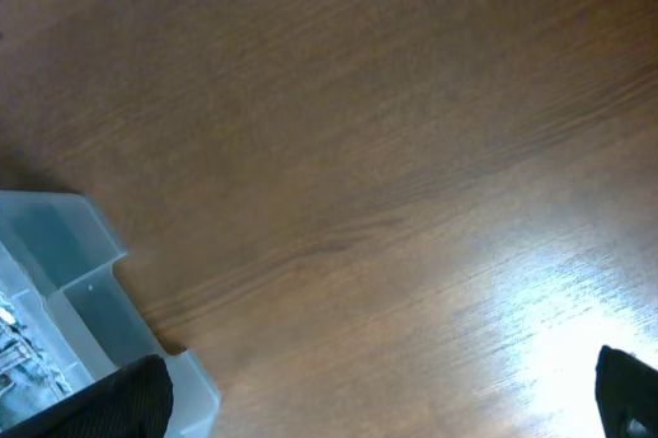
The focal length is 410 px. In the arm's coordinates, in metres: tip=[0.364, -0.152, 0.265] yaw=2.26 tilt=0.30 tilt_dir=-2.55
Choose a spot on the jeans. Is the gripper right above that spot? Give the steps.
Jeans: at (15, 382)
Going straight down, the gripper lands at: (358, 225)
Offset right in the picture ≈ -0.235 m
Offset up in the picture ≈ -0.098 m
Picture right, in the arm's axes = (cos(yaw), sin(yaw)) = (cos(2.26), sin(2.26)) = (-0.636, 0.772)
Picture up, in the arm's axes = (-sin(yaw), cos(yaw)) = (-0.772, -0.636)
Move = offset right * picture right + offset up * picture up = -0.235 * (-0.636, 0.772) + (-0.098) * (-0.772, -0.636) = (0.225, -0.119) m
Goal = tip + move = (0.364, -0.152) + (0.225, -0.119) = (0.589, -0.271) m
Length of the move = sqrt(0.225^2 + (-0.119)^2) = 0.255 m
Lined up (within 0.02 m)? 0.255 >= 0.02, so no
